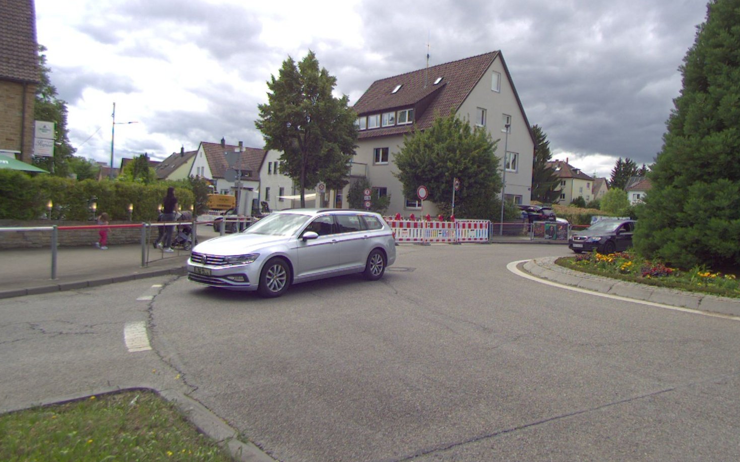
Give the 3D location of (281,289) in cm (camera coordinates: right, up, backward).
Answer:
(-153, -97, -866)

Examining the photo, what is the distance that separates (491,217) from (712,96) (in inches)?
682

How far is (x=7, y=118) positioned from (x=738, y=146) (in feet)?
90.9

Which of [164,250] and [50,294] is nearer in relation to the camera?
[50,294]

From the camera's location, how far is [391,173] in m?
36.9

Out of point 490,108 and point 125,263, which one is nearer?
point 125,263

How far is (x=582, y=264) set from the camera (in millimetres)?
11485

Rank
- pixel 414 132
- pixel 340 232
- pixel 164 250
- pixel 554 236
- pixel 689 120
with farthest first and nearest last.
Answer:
pixel 414 132 > pixel 554 236 > pixel 164 250 > pixel 689 120 > pixel 340 232

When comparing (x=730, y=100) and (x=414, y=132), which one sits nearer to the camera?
(x=730, y=100)

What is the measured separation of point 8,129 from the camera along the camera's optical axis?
74.7 feet

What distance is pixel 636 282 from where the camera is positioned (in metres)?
9.36

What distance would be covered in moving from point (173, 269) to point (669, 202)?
37.2 ft

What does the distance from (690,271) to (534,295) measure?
3.73 metres

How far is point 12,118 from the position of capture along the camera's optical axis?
22.9 metres

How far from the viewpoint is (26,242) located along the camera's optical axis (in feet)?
41.3

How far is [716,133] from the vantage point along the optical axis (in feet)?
34.5

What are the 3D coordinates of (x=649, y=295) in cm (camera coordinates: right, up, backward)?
(494, -109, -882)

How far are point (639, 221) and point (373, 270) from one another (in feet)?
22.9

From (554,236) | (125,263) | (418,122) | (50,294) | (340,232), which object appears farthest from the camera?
(418,122)

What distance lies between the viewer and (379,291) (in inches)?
342

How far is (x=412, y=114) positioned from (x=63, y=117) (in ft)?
97.9

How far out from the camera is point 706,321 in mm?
7044

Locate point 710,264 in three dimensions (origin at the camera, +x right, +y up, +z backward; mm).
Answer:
(7972, -752, -11628)
